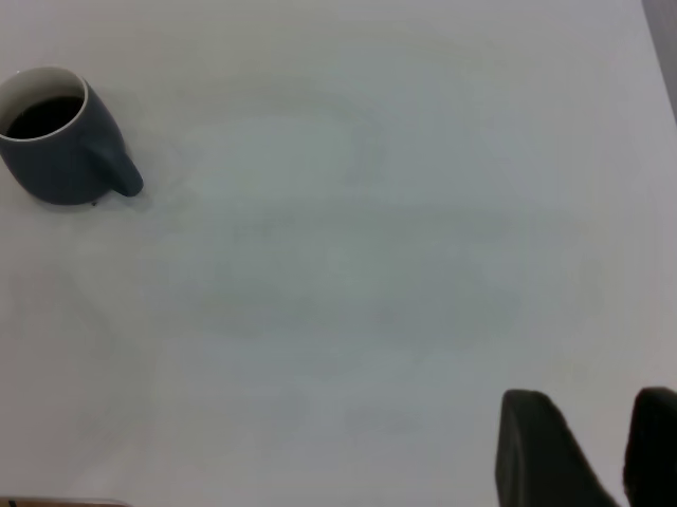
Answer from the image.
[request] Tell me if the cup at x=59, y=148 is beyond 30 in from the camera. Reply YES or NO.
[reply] NO
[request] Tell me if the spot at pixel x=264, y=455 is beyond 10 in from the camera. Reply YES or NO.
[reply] YES
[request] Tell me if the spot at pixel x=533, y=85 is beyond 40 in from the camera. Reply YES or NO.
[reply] NO
